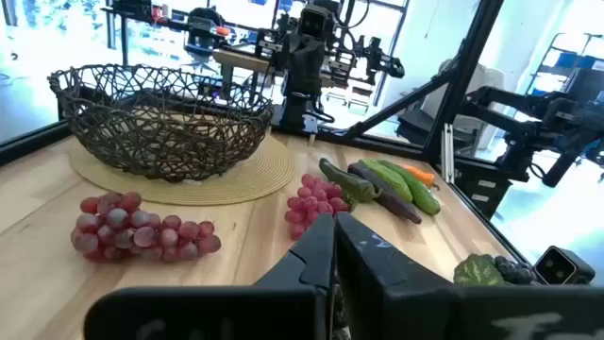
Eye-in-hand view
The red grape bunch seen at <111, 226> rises 1.9 inches from the tabletop.
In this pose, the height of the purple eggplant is 1.3 inches.
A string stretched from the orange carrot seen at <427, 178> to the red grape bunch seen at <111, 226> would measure 21.4 inches.
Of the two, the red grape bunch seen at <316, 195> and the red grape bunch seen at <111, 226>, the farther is the red grape bunch seen at <316, 195>.
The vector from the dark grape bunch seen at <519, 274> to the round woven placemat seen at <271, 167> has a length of 15.2 inches.
